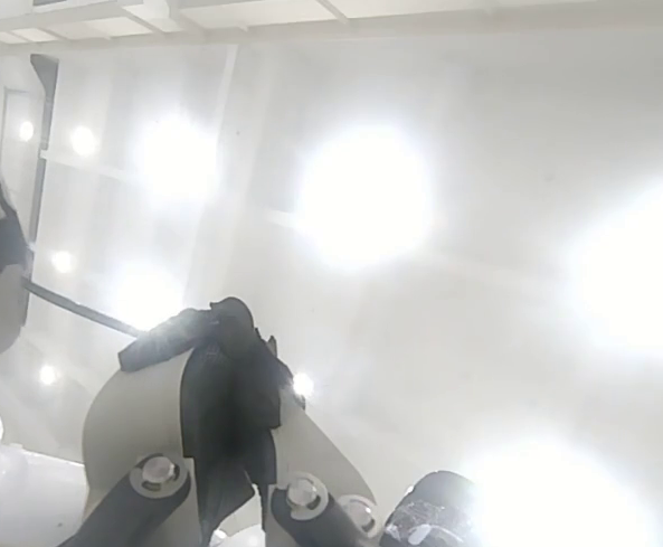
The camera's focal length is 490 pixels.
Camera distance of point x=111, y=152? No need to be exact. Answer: Estimated at 614 cm.
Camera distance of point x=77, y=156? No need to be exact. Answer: Estimated at 631 cm.
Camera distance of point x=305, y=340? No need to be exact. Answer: Estimated at 552 cm.
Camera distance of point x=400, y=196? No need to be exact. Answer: Estimated at 531 cm.
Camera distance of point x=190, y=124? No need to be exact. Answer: Estimated at 586 cm.
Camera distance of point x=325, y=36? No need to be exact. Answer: Estimated at 564 cm.
